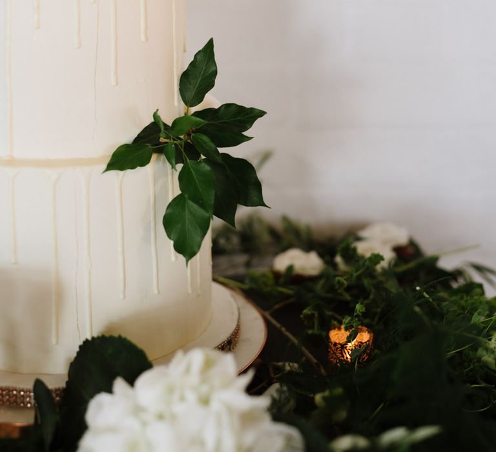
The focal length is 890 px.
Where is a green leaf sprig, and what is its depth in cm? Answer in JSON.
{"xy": [199, 157], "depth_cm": 76.1}
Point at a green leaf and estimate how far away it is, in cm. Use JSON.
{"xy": [96, 378], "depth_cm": 71.7}
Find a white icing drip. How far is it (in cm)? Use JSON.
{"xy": [55, 253], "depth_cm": 75.1}
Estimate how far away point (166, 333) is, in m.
0.813
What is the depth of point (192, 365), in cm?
64.1
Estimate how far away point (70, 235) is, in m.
0.748
